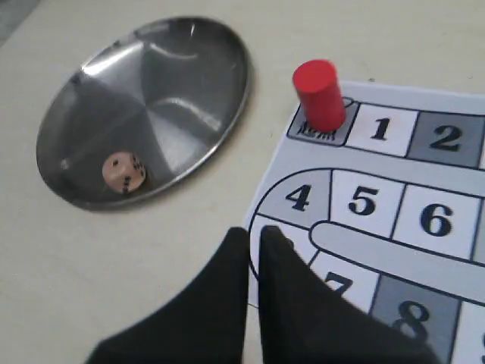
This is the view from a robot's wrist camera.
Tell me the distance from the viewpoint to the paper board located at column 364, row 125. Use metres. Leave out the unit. 0.325
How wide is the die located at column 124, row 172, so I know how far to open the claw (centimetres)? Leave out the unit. 3.8
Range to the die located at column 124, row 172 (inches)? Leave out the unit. 13.1
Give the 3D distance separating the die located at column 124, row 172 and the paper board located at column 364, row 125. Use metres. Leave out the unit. 0.214
